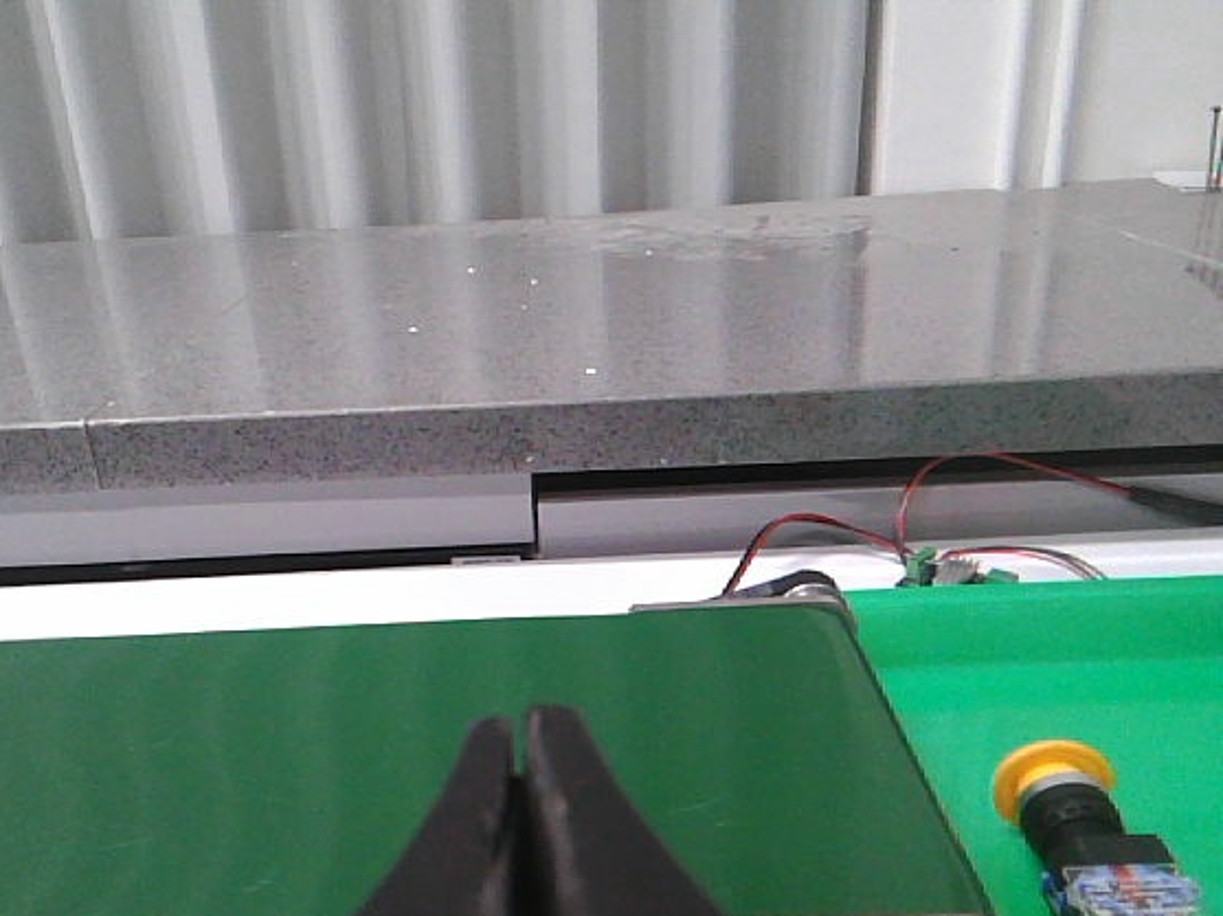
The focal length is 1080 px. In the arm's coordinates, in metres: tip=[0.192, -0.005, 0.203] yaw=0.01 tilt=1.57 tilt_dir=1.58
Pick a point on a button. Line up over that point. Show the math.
Button: pixel (1096, 846)
Going straight down, the gripper lands: below the picture
Offset right in the picture ≈ 0.158 m
Offset up in the picture ≈ 0.171 m
Picture right, in the arm's axes = (cos(yaw), sin(yaw)) = (cos(0.01), sin(0.01)) = (1.000, 0.010)
Picture up, in the arm's axes = (-sin(yaw), cos(yaw)) = (-0.010, 1.000)
Move = offset right · picture right + offset up · picture up = 0.158 · (1.000, 0.010) + 0.171 · (-0.010, 1.000) = (0.156, 0.173) m
New position = tip + move = (0.192, -0.005) + (0.156, 0.173) = (0.348, 0.168) m
Length of the move = √(0.156² + 0.173²) = 0.233 m
Lined up before the move (within 0.02 m)? 0.233 ≥ 0.02, so no
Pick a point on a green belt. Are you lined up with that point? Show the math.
Green belt: pixel (257, 747)
Going straight down, the gripper lands: below the picture
Offset right in the picture ≈ -0.092 m
Offset up in the picture ≈ 0.186 m
Picture right, in the arm's axes = (cos(yaw), sin(yaw)) = (cos(0.01), sin(0.01)) = (1.000, 0.010)
Picture up, in the arm's axes = (-sin(yaw), cos(yaw)) = (-0.010, 1.000)
Move = offset right · picture right + offset up · picture up = -0.092 · (1.000, 0.010) + 0.186 · (-0.010, 1.000) = (-0.094, 0.185) m
New position = tip + move = (0.192, -0.005) + (-0.094, 0.185) = (0.098, 0.180) m
Length of the move = √((-0.094)² + 0.185²) = 0.208 m
Lined up (within 0.02 m)? 0.208 ≥ 0.02, so no
